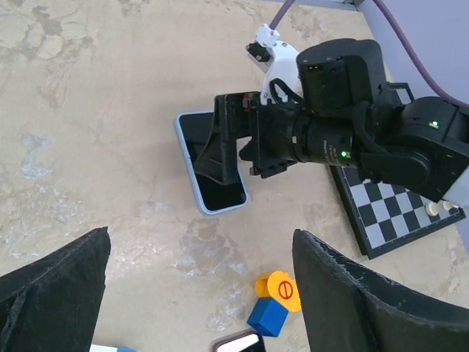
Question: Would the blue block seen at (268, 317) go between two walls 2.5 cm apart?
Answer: no

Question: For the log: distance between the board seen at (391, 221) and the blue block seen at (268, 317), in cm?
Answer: 31.7 cm

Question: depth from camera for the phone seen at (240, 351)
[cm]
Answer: 45.2 cm

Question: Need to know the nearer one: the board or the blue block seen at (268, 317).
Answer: the blue block

